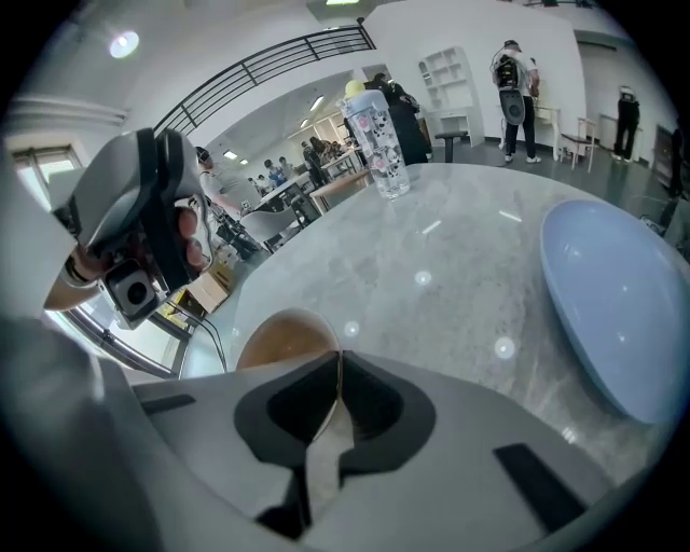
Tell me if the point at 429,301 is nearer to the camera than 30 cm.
yes
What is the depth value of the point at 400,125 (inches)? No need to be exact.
34 in
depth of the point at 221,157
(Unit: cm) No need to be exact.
321 cm
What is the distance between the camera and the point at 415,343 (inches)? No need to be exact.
5 in
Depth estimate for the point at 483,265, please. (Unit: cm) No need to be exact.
15 cm
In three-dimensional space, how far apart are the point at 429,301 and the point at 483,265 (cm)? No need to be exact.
8 cm
